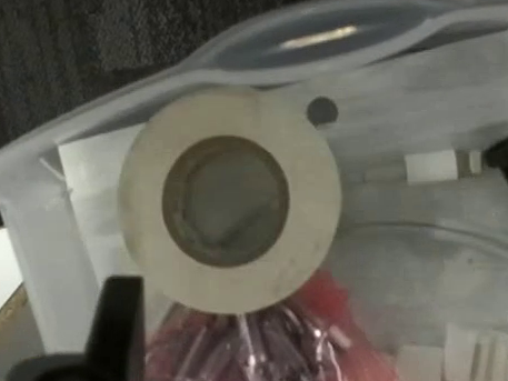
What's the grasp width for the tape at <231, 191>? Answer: ~53 mm
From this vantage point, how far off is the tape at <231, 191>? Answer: ~202 mm
